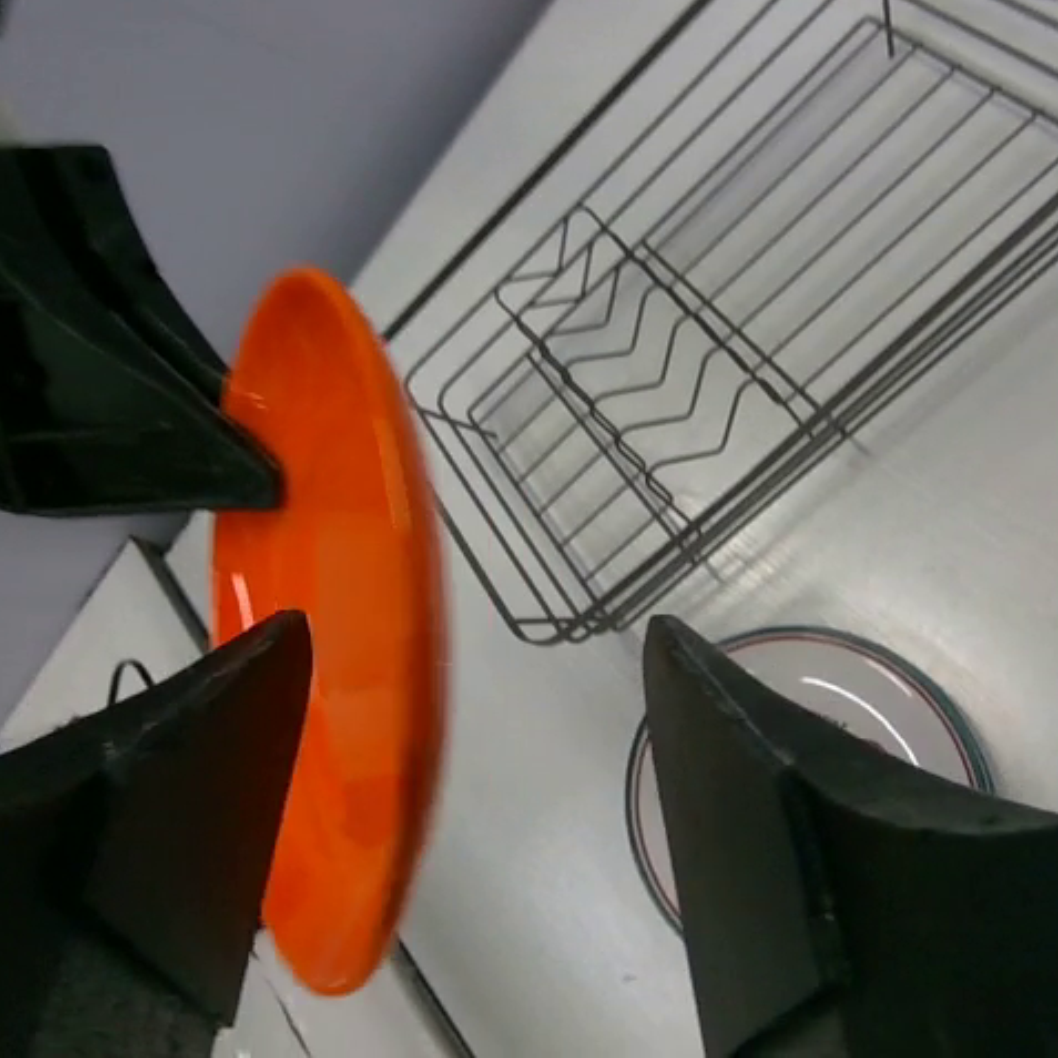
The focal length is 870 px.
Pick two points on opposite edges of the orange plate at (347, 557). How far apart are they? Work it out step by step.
Physical size ≈ 14.1 cm
Edges: (304, 270), (353, 987)
Apparent size = √((353 - 304)² + (987 - 270)²) = 719 px
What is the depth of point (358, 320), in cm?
15.7
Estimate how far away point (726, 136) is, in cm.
59.3
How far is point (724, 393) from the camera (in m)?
0.540
